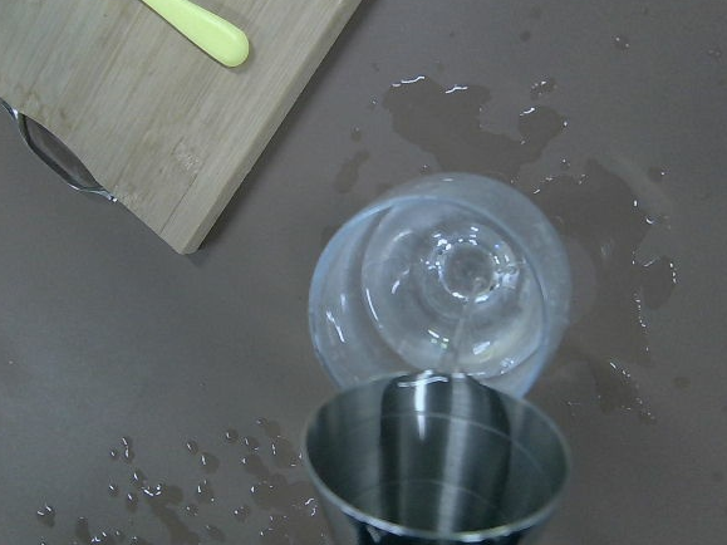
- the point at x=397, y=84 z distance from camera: 33.7 cm
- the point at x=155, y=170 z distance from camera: 37.2 cm
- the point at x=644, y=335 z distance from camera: 31.5 cm
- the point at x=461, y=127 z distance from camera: 33.0 cm
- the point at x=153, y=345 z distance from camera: 40.8 cm
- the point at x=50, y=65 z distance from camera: 38.5 cm
